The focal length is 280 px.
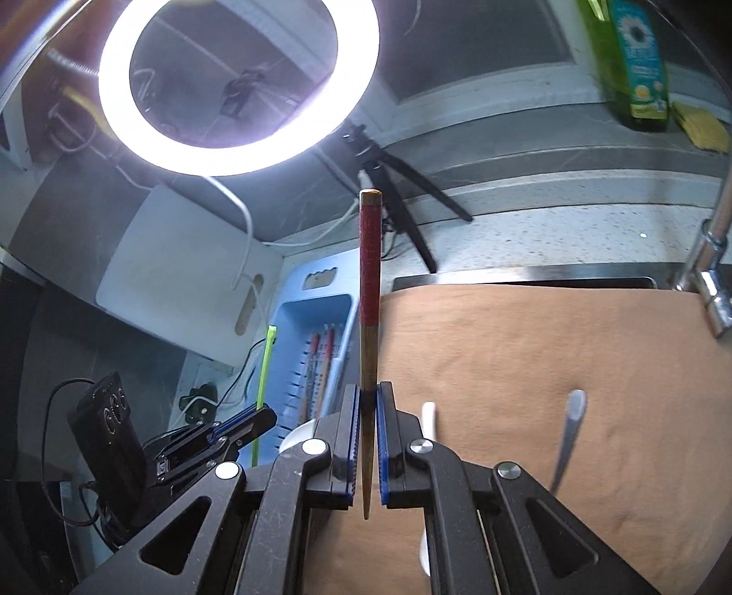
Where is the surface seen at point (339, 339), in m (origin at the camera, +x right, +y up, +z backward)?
(-0.042, -0.031, -0.417)

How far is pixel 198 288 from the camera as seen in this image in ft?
1.63

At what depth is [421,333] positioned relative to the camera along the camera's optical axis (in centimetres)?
30.1

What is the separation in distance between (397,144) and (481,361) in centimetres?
37.5

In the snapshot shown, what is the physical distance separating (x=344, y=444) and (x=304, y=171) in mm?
414

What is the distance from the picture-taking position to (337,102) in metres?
0.20

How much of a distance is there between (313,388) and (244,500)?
0.35 metres

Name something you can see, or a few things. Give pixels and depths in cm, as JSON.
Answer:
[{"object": "red-tipped chopstick", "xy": [370, 274], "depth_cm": 8.4}]

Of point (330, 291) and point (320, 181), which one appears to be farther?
point (320, 181)

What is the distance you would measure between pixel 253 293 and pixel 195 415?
1.167ft

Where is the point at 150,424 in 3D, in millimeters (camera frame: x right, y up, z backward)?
(-625, -304, -595)

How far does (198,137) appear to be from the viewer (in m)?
0.22

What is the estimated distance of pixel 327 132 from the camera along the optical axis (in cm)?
23.5

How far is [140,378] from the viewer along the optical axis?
58.7cm

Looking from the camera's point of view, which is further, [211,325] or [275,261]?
[275,261]

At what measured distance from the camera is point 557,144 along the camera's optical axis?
0.767 feet

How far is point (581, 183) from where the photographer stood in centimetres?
24.5

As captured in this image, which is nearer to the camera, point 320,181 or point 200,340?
point 320,181
